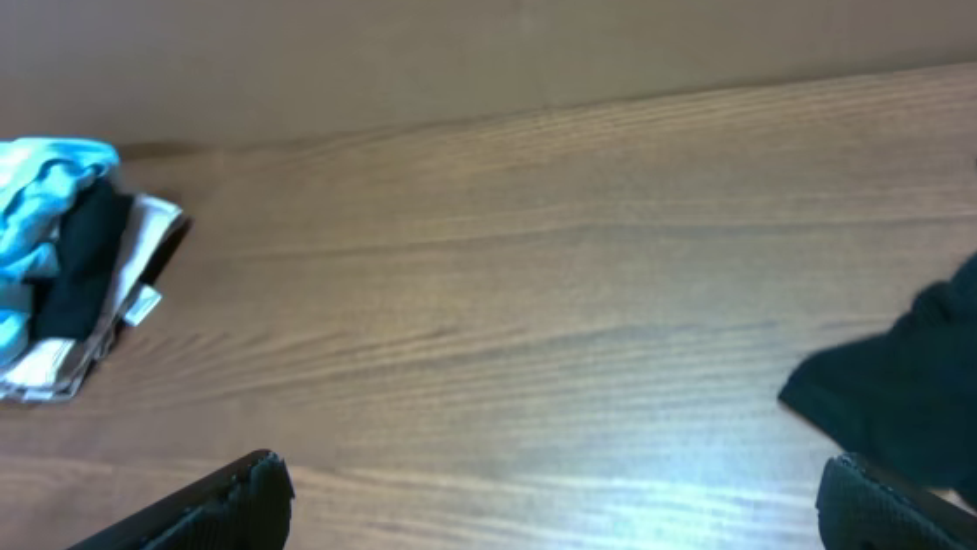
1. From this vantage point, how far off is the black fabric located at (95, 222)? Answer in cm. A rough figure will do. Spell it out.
Fifty-five centimetres.
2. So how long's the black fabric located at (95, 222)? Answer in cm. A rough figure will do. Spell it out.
Sixteen centimetres.
